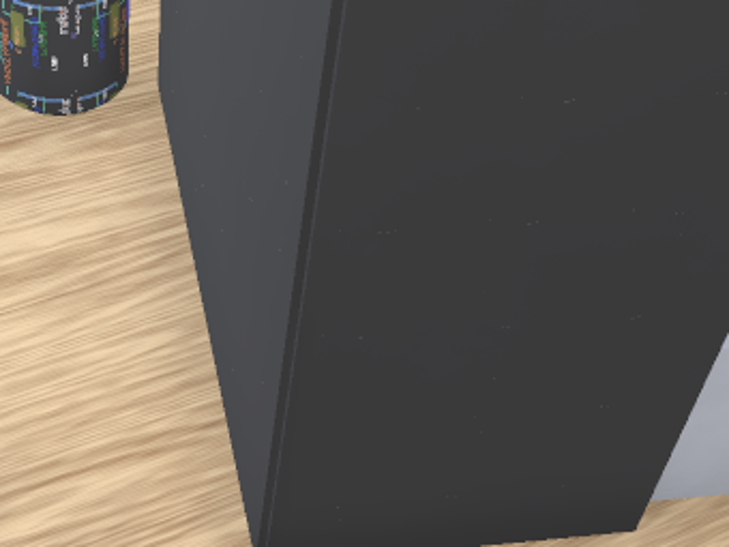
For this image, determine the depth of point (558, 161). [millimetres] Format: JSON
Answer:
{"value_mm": 459}
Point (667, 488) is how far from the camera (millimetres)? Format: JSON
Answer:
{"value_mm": 633}
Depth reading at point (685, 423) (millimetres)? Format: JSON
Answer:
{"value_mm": 580}
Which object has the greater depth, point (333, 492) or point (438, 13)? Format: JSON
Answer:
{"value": "point (333, 492)"}
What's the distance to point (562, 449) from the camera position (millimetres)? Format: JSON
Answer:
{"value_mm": 575}
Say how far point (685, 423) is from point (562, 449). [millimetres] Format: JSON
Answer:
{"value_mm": 51}
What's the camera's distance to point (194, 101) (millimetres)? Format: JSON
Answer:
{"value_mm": 678}
